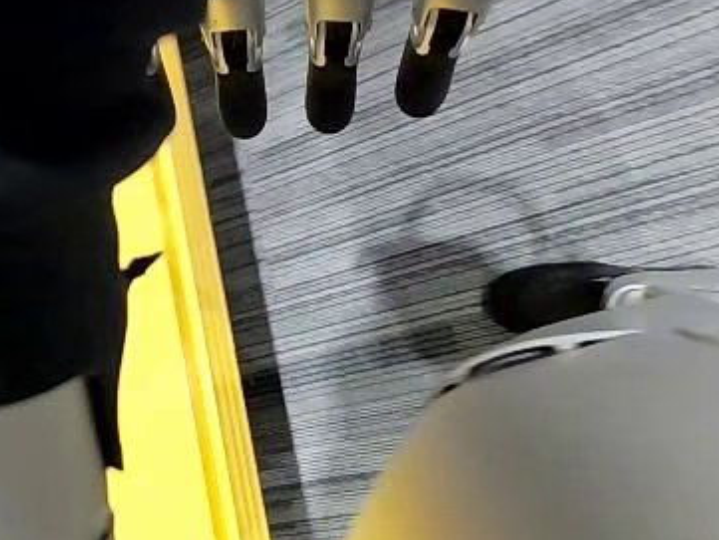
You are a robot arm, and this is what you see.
1. The spot at pixel <520, 28> — depth? I need it in mm. Answer in JSON.
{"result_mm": 560}
2. From this vantage point, how far off is the spot at pixel <574, 124>? I need it in mm. Answer in JSON.
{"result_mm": 546}
3. Which one is farther, camera-wise: the spot at pixel <291, 447> or the spot at pixel <176, 289>? Answer in JSON.
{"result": "spot at pixel <291, 447>"}
4. The spot at pixel <704, 72> or the spot at pixel <66, 228>: which one is nearer the camera? Answer in JSON.
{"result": "spot at pixel <66, 228>"}
5. How far does the spot at pixel <498, 311> lie from the point of view of this shot? I need it in mm. Answer in JSON.
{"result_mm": 570}
6. Taking depth into account, what's the distance between the spot at pixel <176, 289> and the spot at pixel <704, 72>? I need it in mm. Answer in JSON.
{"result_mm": 459}
